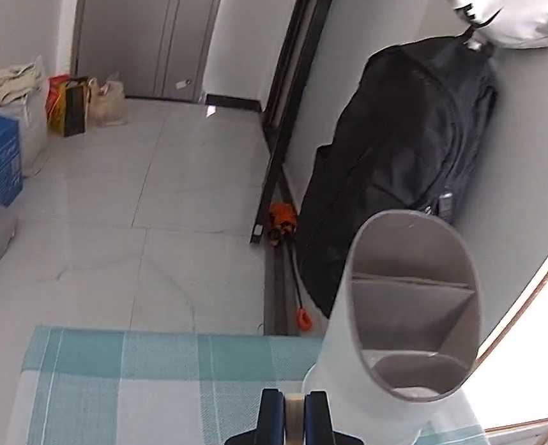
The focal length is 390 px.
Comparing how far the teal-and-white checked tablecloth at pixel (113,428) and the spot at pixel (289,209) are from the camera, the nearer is the teal-and-white checked tablecloth at pixel (113,428).
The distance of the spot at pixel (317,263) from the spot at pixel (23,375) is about 0.458 metres.
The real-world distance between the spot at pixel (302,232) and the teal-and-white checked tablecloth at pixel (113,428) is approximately 0.509 metres.
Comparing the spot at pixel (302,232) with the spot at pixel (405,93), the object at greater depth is the spot at pixel (302,232).
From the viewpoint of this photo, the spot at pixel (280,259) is 1.150 metres away.
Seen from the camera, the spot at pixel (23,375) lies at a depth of 0.269 metres.
